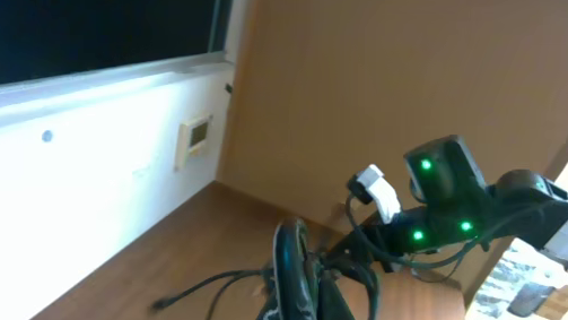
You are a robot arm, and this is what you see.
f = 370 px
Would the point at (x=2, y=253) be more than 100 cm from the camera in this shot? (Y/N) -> N
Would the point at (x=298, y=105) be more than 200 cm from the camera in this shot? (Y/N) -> N
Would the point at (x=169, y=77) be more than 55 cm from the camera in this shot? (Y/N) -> Y
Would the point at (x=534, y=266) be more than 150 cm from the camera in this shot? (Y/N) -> Y
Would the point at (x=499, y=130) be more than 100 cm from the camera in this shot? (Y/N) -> N
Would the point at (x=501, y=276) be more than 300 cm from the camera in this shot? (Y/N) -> N
